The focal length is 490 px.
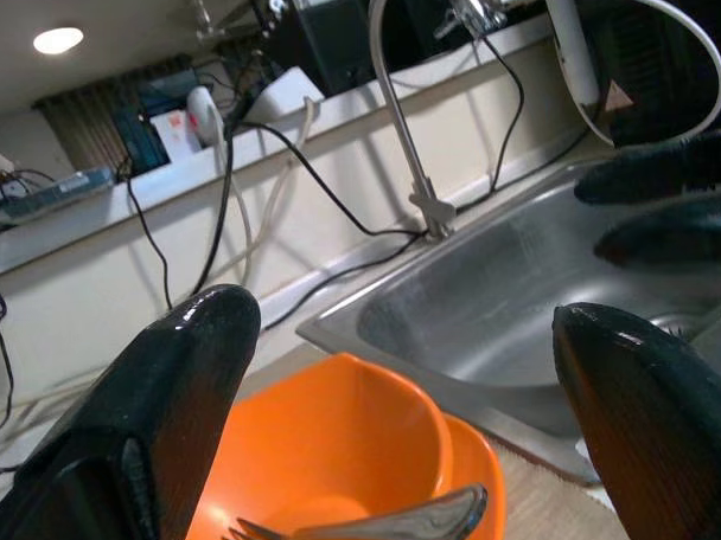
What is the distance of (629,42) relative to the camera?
2.153 feet

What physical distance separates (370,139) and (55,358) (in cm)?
49.8

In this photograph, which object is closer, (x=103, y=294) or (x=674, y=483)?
(x=674, y=483)

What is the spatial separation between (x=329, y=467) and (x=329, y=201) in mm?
467

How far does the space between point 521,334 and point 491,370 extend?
0.078 m

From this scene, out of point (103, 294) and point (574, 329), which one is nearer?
point (574, 329)

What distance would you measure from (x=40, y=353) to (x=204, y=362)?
58.2 cm

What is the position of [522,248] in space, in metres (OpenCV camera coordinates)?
(0.236, -0.032, 0.704)

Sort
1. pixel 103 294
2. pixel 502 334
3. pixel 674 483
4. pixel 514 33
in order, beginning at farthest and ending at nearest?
pixel 514 33, pixel 502 334, pixel 103 294, pixel 674 483

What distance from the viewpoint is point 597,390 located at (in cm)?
8.4

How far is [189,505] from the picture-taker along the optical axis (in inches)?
2.93

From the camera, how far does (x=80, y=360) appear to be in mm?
562

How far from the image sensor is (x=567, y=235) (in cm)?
72.0

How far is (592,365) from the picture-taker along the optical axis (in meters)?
0.085

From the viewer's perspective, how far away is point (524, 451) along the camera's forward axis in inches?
9.77

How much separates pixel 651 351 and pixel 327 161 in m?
0.643

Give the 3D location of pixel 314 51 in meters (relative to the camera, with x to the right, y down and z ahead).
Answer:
(-0.070, -0.337, 0.745)

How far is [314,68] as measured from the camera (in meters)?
0.758

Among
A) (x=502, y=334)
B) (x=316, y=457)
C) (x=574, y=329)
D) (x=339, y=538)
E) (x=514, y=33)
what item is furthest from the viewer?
(x=514, y=33)

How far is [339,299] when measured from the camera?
638 millimetres

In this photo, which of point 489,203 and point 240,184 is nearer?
point 240,184

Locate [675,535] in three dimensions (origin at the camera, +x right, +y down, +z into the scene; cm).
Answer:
(4.3, 3.7, 6.6)

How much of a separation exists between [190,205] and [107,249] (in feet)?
0.353
